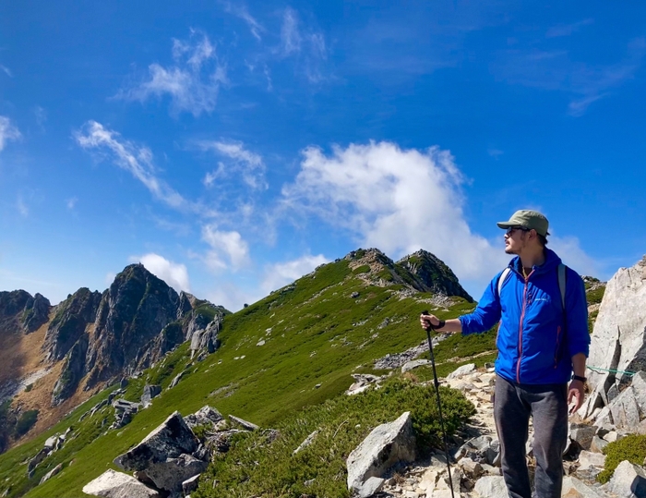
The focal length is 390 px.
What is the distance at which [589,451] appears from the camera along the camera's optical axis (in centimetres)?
955

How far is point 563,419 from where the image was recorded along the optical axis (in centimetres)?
599

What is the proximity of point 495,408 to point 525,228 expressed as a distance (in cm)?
321

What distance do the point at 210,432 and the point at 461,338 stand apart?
41568mm

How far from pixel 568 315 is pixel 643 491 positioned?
4.32 meters

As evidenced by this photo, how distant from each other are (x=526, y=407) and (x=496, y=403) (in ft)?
1.70

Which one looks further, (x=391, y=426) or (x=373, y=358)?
(x=373, y=358)

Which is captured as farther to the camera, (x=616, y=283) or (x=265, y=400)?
(x=265, y=400)

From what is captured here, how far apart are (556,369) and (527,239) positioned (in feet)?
6.70

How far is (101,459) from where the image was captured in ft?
237

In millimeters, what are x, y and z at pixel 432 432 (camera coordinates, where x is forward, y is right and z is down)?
(11234, 3135, 5265)

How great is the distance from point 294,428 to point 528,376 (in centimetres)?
1214

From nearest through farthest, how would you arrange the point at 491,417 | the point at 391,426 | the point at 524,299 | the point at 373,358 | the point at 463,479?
the point at 524,299, the point at 463,479, the point at 391,426, the point at 491,417, the point at 373,358

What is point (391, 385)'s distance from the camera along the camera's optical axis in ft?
55.1

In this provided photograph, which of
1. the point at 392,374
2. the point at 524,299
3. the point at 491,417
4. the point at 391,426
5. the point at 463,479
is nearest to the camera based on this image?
the point at 524,299

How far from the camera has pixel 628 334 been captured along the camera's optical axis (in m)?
11.5

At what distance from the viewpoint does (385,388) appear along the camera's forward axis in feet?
54.9

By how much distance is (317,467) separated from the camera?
38.1 ft

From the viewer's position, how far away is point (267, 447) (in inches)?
591

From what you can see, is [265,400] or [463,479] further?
[265,400]

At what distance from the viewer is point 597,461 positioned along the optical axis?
9062 mm

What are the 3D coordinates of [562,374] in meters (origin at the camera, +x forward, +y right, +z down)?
(6.01, 3.67, 1.92)

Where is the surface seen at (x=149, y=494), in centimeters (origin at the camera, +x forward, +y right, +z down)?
(1427, -633, 894)
